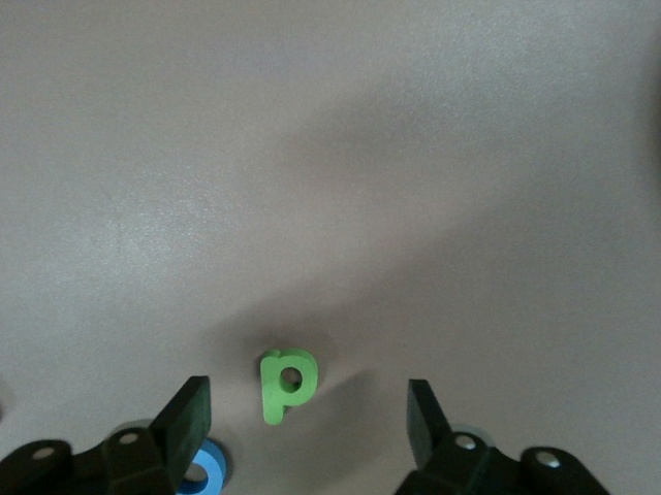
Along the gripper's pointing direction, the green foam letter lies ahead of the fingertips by 11 mm.
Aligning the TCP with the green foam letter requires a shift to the left.
